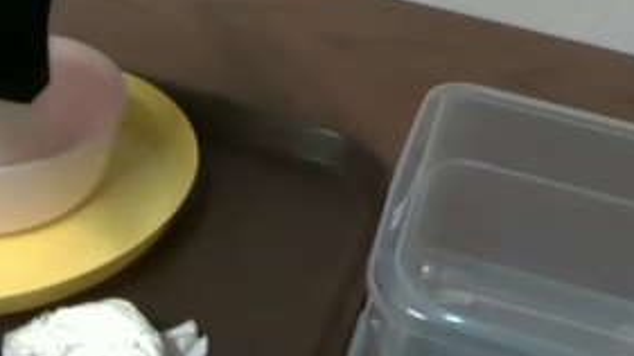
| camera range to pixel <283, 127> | 40 centimeters |
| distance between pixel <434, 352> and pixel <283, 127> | 16 centimeters |
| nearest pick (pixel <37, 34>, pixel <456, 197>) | Pixel <37, 34> |
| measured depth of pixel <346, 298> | 32 centimeters |
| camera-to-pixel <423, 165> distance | 24 centimeters |
